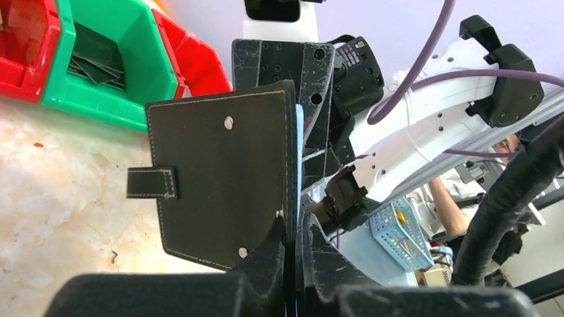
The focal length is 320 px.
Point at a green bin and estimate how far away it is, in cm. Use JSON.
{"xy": [119, 18], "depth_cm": 41.1}
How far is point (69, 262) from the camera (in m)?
0.253
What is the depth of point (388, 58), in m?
0.727
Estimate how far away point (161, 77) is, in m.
0.379
